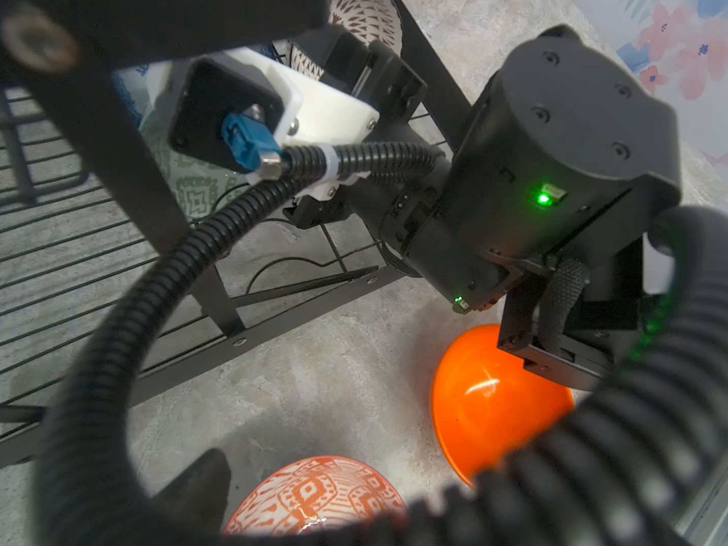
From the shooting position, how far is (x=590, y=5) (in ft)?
1.861

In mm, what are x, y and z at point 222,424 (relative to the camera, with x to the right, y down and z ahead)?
(-101, 103, 260)

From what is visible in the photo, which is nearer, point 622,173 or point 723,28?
point 622,173

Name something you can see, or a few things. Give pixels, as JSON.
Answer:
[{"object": "black ribbed cable", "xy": [136, 327]}]

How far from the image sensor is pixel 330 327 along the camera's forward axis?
0.968ft

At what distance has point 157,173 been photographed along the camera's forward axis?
0.285 feet

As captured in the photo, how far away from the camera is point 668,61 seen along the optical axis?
1.645 ft

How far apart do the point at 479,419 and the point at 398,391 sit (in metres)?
0.070

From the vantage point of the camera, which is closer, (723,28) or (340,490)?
(340,490)

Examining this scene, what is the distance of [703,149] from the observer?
502 mm

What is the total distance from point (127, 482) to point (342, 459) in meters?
0.176

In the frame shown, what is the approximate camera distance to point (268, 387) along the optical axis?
27.2 cm

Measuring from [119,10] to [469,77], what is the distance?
1.487 ft

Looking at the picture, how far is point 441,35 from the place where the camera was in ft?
1.463

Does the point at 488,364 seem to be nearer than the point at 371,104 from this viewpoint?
No

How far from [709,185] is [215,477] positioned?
660mm

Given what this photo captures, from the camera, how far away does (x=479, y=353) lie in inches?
10.39

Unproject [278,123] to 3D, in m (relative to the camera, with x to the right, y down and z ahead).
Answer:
(-0.030, -0.051, 0.126)
